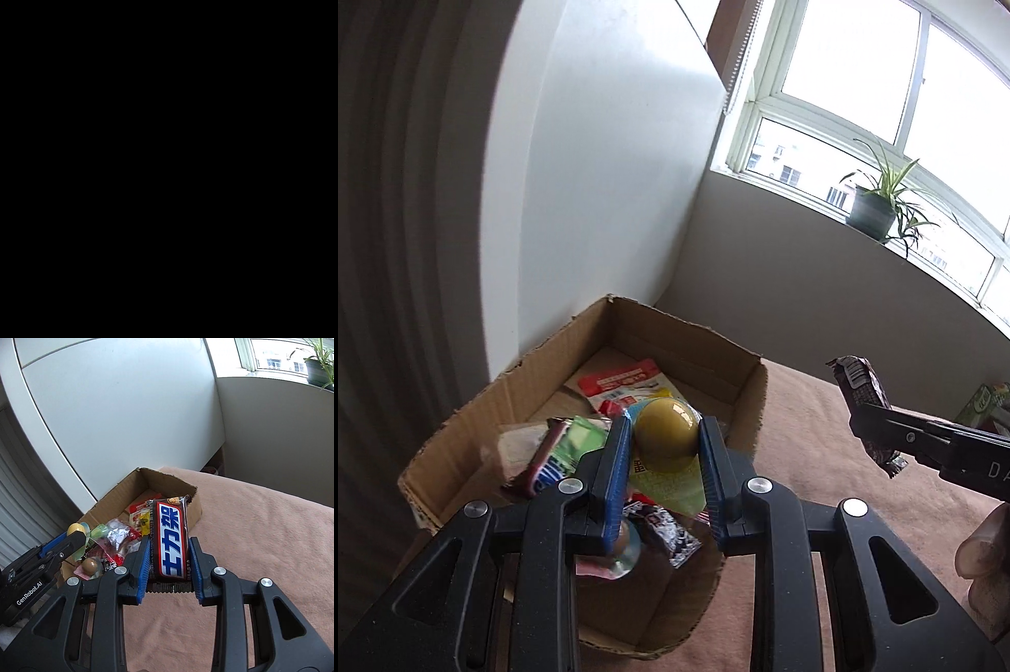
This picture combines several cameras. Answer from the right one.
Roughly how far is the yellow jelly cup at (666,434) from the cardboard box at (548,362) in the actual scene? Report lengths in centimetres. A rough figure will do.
Best guess: 16 cm.
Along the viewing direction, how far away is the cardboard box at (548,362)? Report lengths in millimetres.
The depth is 236 mm.
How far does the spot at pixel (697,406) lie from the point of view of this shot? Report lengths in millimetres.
299 mm from the camera.
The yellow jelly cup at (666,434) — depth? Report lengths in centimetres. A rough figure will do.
Roughly 11 cm from the viewpoint.
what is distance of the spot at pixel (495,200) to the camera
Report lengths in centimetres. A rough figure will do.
Estimated at 13 cm.
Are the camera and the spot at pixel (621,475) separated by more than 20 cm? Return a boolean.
False
